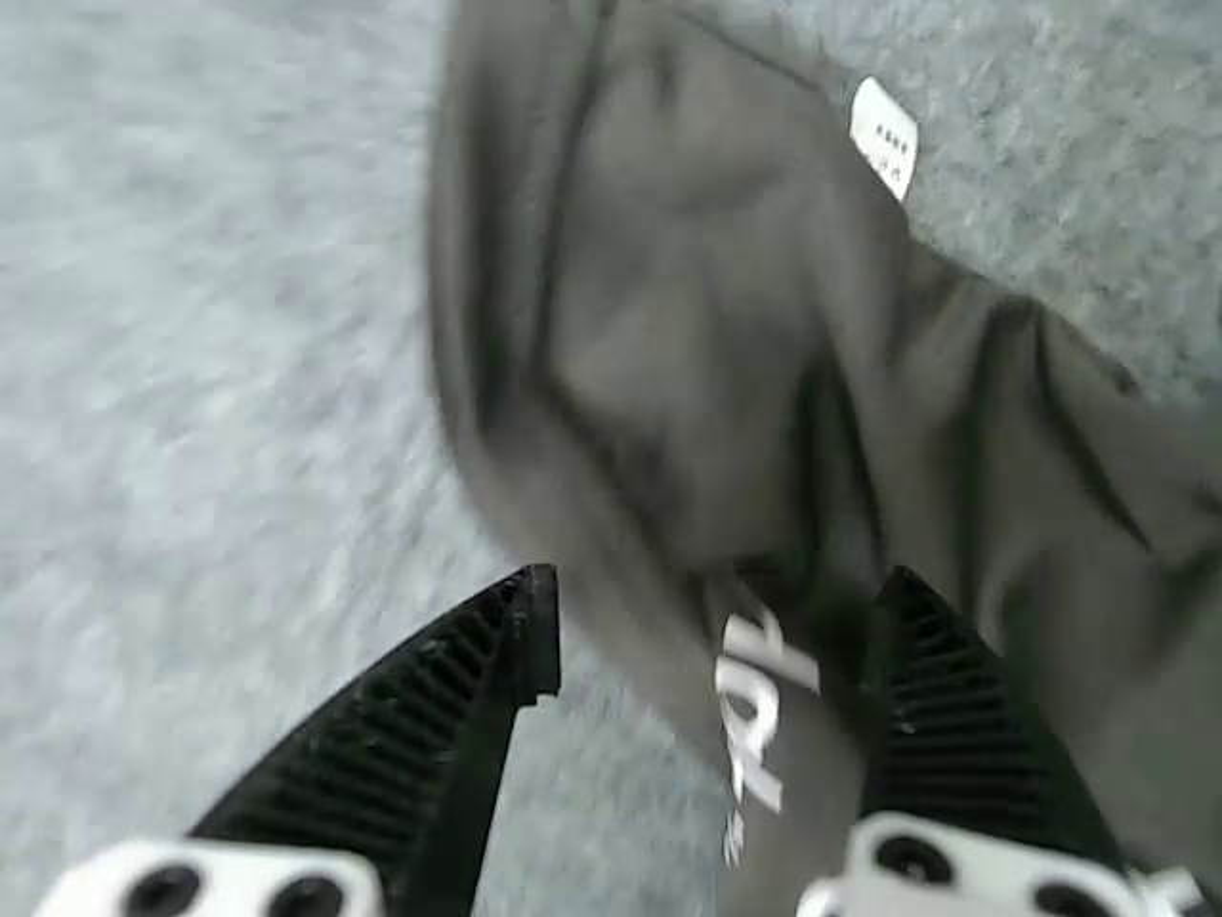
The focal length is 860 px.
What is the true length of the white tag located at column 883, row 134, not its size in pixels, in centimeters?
1.5cm

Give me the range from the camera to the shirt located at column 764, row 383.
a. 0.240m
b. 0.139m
b.

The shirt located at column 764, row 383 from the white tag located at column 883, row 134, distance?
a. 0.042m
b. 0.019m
a.

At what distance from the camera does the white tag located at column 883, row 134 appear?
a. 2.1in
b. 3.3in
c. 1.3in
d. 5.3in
d.

